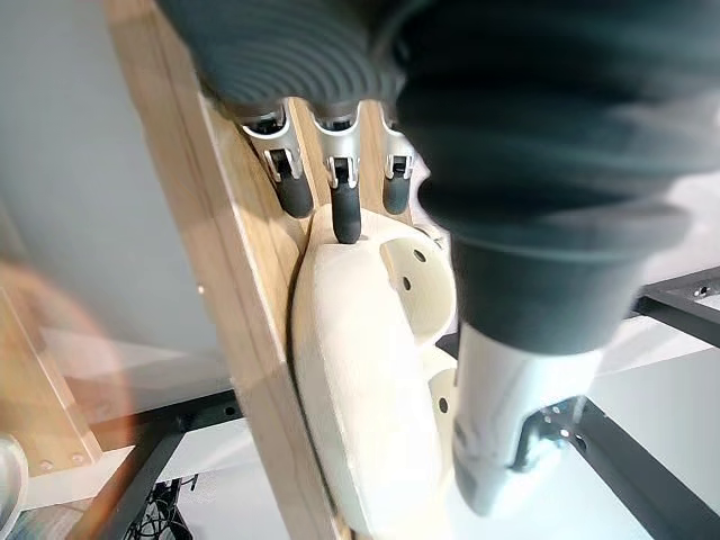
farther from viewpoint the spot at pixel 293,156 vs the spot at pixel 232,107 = The spot at pixel 293,156.
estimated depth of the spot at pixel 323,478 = 8.4 cm.
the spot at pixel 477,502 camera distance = 8.1 cm.
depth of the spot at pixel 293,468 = 8.3 cm.
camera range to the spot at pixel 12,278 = 28.0 cm.
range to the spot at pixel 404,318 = 10.2 cm.
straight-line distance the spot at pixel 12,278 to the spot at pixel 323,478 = 35.3 cm.
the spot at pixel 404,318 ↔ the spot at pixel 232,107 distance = 6.9 cm.
